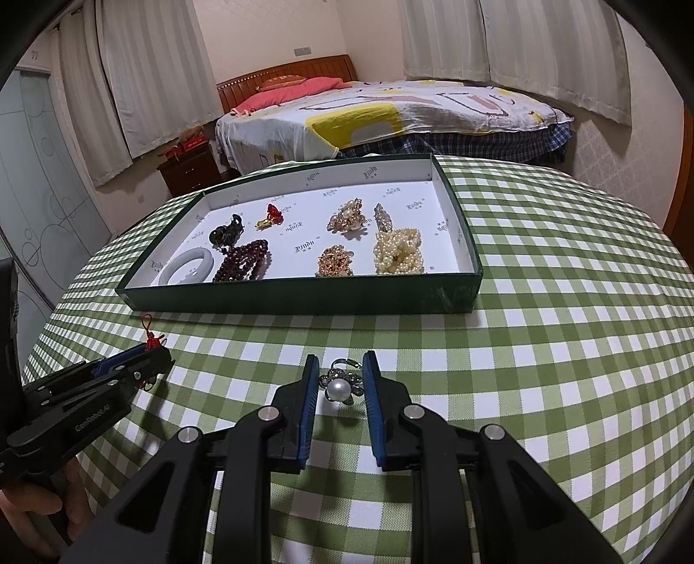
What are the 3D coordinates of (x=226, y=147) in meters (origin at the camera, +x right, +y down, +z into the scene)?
(-0.814, -1.081, 1.578)

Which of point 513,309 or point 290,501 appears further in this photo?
point 513,309

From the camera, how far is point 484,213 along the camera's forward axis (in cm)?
22.4

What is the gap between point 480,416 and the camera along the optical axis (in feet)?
0.36

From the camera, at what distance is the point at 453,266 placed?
181 millimetres

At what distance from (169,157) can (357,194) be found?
205.3cm

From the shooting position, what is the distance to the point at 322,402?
13.4 cm

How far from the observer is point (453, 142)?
574 millimetres

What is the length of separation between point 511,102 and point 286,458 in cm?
132.1

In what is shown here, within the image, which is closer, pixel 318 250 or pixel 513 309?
pixel 513 309

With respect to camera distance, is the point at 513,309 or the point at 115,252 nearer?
the point at 513,309

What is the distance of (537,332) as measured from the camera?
0.13 meters

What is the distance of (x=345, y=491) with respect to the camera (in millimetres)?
99

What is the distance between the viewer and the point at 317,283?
150mm

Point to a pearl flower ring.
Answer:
[339,387]

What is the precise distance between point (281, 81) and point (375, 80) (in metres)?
0.91

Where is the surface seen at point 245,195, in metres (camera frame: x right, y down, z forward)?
(-0.129, -0.141, 0.333)

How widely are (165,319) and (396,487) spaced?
226mm
